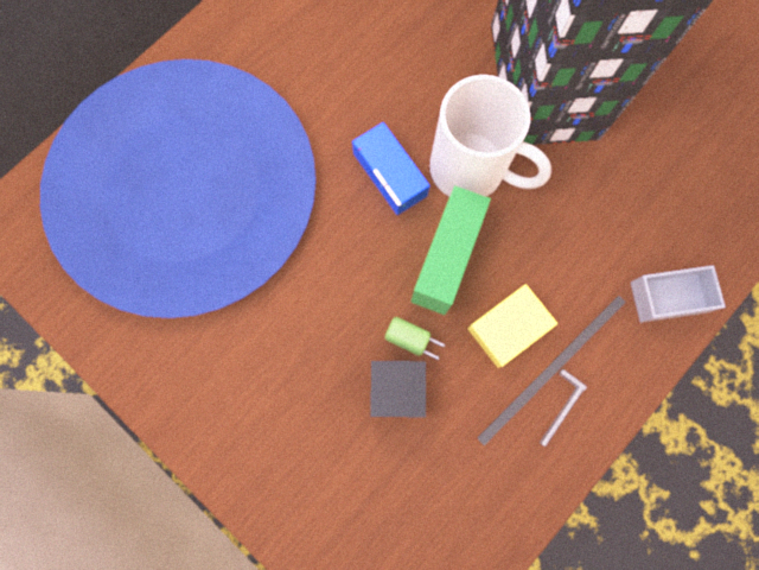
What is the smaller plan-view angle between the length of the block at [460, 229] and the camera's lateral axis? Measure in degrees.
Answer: 69
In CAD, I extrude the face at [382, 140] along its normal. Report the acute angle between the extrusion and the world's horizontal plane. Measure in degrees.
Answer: 90
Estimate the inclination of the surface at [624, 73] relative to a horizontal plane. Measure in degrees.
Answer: 90
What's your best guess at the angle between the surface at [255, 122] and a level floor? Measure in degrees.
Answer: 14
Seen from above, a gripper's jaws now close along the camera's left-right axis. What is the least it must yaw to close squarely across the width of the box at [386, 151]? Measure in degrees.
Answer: 35
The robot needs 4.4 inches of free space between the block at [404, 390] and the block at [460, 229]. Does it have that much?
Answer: No.
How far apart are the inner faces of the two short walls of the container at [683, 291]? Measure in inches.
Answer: 2.5
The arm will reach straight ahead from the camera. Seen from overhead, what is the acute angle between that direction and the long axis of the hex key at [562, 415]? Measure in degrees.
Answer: 36
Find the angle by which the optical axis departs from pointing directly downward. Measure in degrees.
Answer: 12
